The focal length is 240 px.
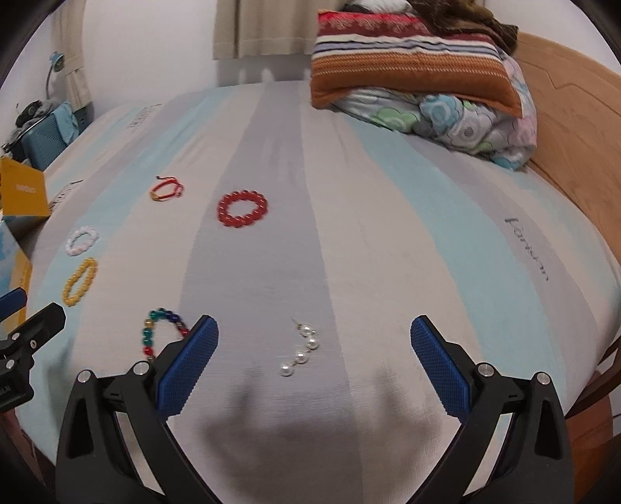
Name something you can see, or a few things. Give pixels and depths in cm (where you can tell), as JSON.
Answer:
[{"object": "multicoloured bracelet", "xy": [161, 330]}, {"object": "pillow", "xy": [419, 74], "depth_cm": 47.2}]

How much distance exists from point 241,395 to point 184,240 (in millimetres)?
192

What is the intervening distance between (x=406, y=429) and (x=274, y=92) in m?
1.023

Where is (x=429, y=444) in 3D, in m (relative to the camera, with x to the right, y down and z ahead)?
(0.092, 0.157, 0.132)

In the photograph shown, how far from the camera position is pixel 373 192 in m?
0.355

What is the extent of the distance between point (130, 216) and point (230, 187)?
0.173 metres

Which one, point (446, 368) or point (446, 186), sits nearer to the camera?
point (446, 368)

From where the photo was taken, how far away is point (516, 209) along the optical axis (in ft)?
1.193

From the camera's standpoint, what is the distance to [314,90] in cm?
65.2

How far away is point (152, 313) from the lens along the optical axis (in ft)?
0.615

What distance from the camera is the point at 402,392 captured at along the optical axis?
0.540ft

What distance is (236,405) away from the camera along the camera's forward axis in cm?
15.1

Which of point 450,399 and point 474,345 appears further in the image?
point 474,345

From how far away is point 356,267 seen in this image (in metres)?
0.251

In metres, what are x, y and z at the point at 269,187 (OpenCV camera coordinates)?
(-0.072, -0.099, 0.347)

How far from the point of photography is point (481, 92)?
41.7cm

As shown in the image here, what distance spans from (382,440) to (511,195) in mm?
564

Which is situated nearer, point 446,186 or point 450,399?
point 450,399
